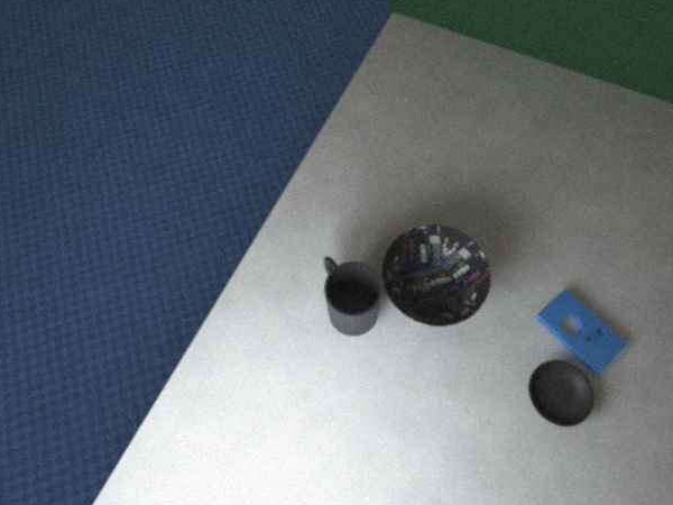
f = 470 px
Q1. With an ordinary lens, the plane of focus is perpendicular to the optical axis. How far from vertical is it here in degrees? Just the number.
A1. 67

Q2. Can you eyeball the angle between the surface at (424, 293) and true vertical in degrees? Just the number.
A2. 90

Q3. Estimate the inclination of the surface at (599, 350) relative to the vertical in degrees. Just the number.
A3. 90

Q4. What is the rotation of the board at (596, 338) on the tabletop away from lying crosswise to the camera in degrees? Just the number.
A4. 51

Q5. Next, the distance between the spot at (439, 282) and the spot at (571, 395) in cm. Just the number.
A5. 25

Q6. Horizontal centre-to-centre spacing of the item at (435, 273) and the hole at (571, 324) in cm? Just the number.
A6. 22

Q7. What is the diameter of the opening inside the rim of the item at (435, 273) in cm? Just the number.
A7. 16

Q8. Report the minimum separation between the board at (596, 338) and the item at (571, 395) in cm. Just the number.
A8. 2

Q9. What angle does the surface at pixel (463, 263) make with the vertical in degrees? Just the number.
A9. 25

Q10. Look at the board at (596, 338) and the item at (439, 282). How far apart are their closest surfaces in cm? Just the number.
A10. 11

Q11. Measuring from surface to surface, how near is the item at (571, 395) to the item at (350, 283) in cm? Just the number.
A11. 24

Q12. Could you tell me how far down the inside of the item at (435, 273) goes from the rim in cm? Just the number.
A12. 7

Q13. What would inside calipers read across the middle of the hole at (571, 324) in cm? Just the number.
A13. 3

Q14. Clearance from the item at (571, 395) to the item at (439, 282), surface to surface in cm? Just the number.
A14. 13

